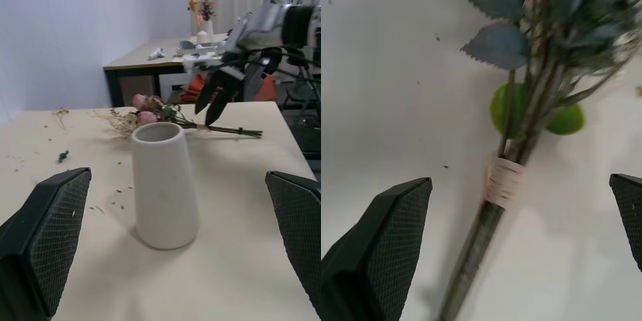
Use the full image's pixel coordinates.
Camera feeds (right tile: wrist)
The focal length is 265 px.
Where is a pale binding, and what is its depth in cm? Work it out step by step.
Position in the image: (503, 182)
Edges: (494, 203), (508, 160)
Apparent size = √((508 − 494)² + (203 − 160)²) = 45 px
Real size ≈ 2.3 cm
Distance from the camera = focal length × real size ÷ apparent size = 265 × 2.3 ÷ 45 = 13.5 cm
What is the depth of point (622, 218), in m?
0.096
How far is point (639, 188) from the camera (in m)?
0.084
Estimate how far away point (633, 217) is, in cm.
8.8
